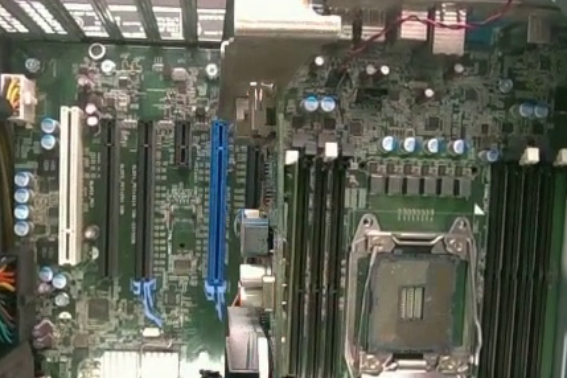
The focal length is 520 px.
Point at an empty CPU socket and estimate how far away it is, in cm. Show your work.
Pixel: (413, 299)
Edges: (411, 231), (411, 366)
Size in the image = 366 − 231 = 135 px
Actual size ≈ 7.9 cm
Distance = focal length × actual size / size in the image = 520 × 7.9 / 135 = 30.4 cm
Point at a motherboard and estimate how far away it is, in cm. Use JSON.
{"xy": [120, 304], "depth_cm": 30.0}
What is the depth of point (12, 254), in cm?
27.3
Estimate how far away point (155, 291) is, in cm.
29.9
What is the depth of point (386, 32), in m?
0.280
